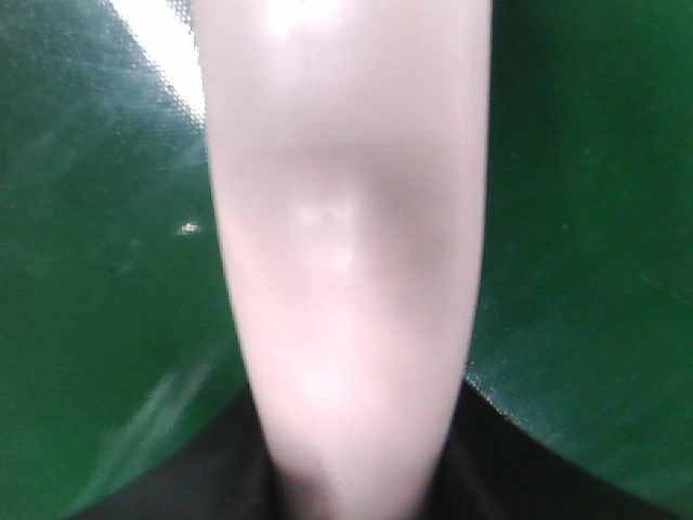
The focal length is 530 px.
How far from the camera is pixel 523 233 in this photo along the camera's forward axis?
0.443ft

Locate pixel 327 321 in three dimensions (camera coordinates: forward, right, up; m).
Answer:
(0.078, -0.003, -0.011)

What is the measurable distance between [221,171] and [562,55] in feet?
0.28

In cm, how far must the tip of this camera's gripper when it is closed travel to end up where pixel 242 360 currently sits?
4.1

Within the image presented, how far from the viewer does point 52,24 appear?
0.407ft

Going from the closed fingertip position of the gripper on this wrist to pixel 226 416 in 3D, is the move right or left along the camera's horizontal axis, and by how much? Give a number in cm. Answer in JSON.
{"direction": "left", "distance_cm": 2.1}

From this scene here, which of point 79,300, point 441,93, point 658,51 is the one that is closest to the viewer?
point 441,93

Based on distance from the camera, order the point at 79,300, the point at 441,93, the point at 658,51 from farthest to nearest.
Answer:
the point at 79,300
the point at 658,51
the point at 441,93

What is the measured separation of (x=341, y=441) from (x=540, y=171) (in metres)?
0.08

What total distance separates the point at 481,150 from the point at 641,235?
7.4 centimetres

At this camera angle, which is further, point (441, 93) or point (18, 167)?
point (18, 167)

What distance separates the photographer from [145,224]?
13.8 cm

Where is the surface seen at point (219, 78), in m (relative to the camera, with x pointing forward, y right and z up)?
(0.073, -0.018, 0.023)

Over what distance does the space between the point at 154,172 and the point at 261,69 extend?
74mm

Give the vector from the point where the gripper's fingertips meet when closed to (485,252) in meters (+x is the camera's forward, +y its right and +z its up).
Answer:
(0.018, 0.035, 0.028)

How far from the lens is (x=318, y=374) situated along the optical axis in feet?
0.26

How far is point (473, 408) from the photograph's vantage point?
0.09m

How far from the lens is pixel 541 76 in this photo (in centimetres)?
12.4

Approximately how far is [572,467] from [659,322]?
88mm

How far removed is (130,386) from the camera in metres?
0.15

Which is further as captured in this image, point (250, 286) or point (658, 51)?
point (658, 51)

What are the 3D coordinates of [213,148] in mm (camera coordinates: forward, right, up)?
(80, -20, 14)

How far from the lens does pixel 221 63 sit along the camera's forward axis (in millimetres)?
72

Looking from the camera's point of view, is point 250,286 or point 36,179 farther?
point 36,179

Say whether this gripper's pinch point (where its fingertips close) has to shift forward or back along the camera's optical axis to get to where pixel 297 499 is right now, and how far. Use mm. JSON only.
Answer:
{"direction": "back", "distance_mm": 32}

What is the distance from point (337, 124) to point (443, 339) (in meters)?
0.04

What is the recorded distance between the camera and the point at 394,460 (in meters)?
0.09
